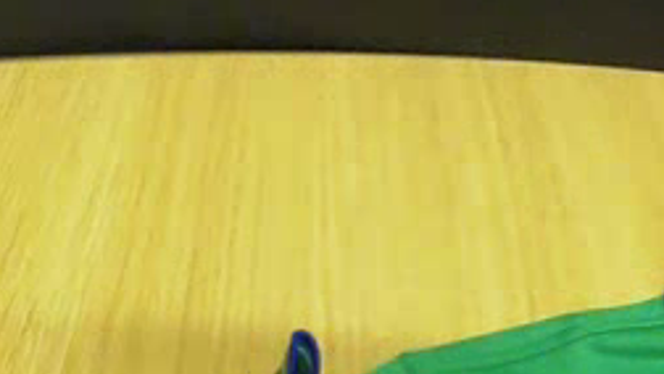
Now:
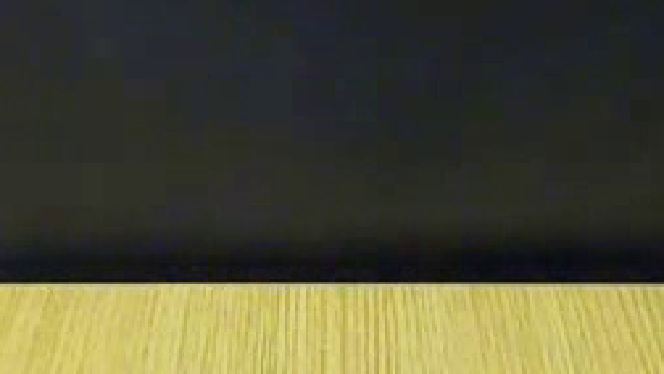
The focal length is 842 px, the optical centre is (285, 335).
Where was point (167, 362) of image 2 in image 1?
[347, 115]
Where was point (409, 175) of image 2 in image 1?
out of view
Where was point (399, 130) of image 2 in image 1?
out of view
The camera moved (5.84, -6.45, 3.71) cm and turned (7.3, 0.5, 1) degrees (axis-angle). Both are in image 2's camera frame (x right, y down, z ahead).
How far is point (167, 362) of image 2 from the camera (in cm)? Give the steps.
Match in image 1: (347, 115)
Lens distortion: too large to triangulate
Estimated depth ≈ 27.8 cm
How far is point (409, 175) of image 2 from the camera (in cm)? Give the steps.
Match in image 1: out of view, so can't triangulate
Estimated depth ≈ 26.8 cm
